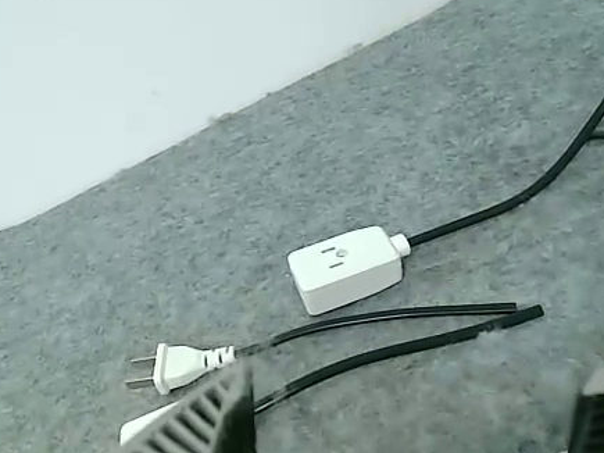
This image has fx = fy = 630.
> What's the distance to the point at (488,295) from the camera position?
27.7cm
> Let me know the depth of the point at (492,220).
31.2cm
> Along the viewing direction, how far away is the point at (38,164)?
45.2cm
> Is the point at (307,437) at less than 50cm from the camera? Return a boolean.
True
